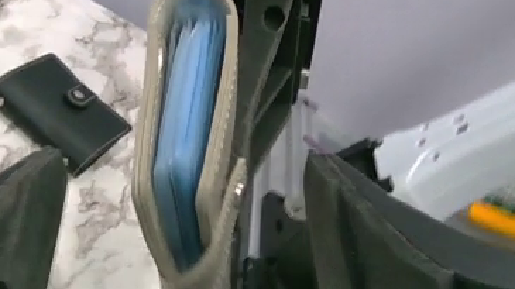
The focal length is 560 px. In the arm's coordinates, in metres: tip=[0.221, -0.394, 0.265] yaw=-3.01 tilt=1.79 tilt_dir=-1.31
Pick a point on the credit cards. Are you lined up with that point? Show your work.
Credit cards: pixel (184, 120)
Where the gripper would land if lowered vertically: (182, 165)
Offset right in the image ≈ -0.008 m
Offset up in the image ≈ -0.002 m
Image right, in the arm's axes = (cos(yaw), sin(yaw)) = (cos(-3.01), sin(-3.01)) = (-0.991, -0.131)
Image up, in the arm's axes = (-sin(yaw), cos(yaw)) = (0.131, -0.991)
Move = offset right · image right + offset up · image up = -0.008 · (-0.991, -0.131) + (-0.002) · (0.131, -0.991) = (0.008, 0.003) m
Goal = tip + move = (0.221, -0.394) + (0.008, 0.003) = (0.229, -0.391) m
Length of the move = √(0.008² + 0.003²) = 0.009 m
Lined up (within 0.02 m)? 0.009 < 0.02, so yes
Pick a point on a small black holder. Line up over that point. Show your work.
Small black holder: pixel (59, 110)
Where the gripper would land if lowered vertically: (182, 165)
Offset right in the image ≈ -0.012 m
Offset up in the image ≈ 0.262 m
Image right, in the arm's axes = (cos(yaw), sin(yaw)) = (cos(-3.01), sin(-3.01)) = (-0.991, -0.131)
Image up, in the arm's axes = (-sin(yaw), cos(yaw)) = (0.131, -0.991)
Move = offset right · image right + offset up · image up = -0.012 · (-0.991, -0.131) + 0.262 · (0.131, -0.991) = (0.046, -0.258) m
Goal = tip + move = (0.221, -0.394) + (0.046, -0.258) = (0.267, -0.652) m
Length of the move = √(0.046² + (-0.258)²) = 0.262 m
Lined up already (within 0.02 m)? 0.262 ≥ 0.02, so no
